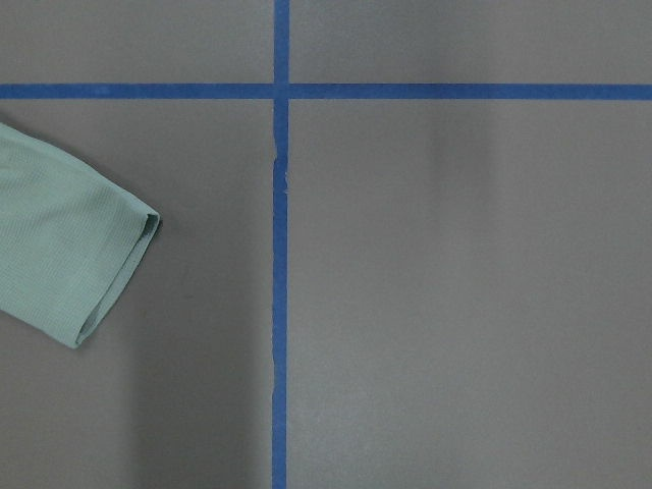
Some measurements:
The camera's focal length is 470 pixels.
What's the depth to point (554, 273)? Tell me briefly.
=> The camera is 31.7 cm from point (554, 273).
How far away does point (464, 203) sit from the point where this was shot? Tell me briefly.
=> The camera is 31.5 cm from point (464, 203).
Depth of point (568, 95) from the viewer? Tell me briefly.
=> Estimated at 30.9 cm.
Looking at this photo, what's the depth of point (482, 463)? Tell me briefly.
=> 32.6 cm.
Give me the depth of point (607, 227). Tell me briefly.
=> Roughly 31.4 cm from the viewpoint.
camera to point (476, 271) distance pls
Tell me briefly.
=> Somewhere near 31.7 cm.
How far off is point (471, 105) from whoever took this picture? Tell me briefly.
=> 31.0 cm, roughly.
